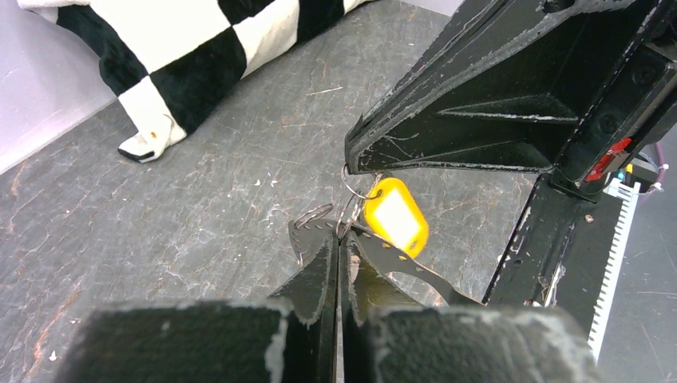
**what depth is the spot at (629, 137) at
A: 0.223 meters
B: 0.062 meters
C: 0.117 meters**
C

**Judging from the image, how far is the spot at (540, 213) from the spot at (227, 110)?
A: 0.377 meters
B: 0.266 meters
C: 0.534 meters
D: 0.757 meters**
C

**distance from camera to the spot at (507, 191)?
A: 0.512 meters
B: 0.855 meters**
A

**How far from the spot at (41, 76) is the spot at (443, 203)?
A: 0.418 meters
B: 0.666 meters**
B

